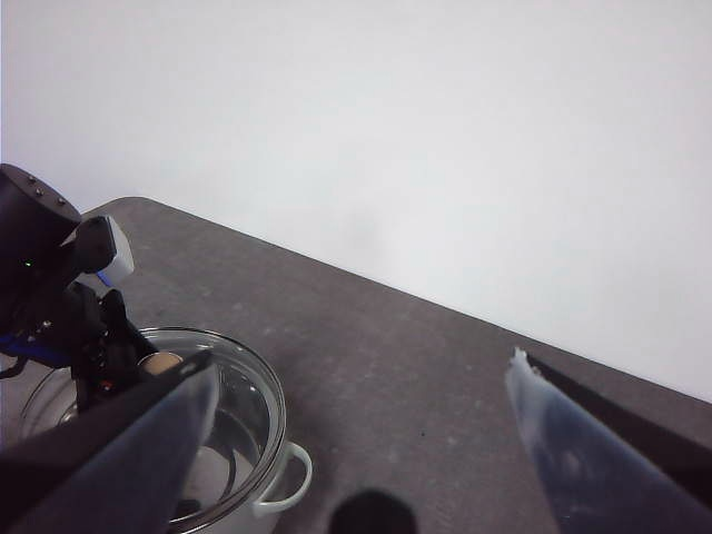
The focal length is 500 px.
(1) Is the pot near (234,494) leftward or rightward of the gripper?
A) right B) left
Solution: B)
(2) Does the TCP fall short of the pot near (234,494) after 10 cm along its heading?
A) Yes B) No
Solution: A)
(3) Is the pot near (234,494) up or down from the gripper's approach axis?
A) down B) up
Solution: A)
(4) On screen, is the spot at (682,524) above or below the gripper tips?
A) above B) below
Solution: B)
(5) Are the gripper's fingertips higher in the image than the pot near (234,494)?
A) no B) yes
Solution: B)
